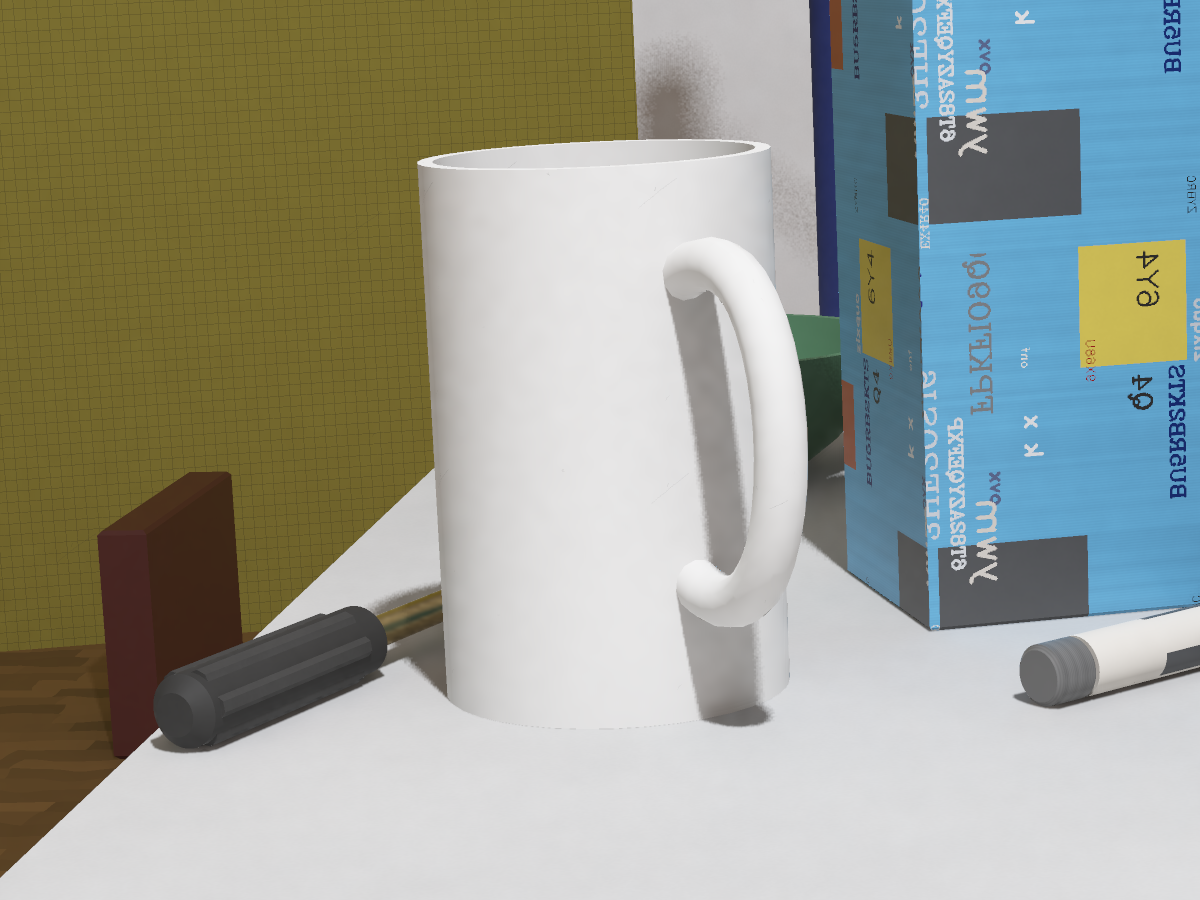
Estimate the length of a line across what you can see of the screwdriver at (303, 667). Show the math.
Real size: about 1.6 cm
Opposite edges: (287, 626), (316, 700)
Size in pixels = sqrt((316 - 287)^2 + (700 - 626)^2) = 79 px
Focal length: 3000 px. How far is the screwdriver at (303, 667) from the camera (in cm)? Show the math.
Depth = focal length * real size / size in pixels = 3000 * 1.6 / 79 = 60.8 cm
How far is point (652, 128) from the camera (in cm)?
142.4
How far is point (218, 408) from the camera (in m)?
3.433
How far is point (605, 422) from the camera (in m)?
0.566
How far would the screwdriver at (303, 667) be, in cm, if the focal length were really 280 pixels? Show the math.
Depth = focal length * real size / size in pixels = 280 * 1.6 / 79 = 5.7 cm
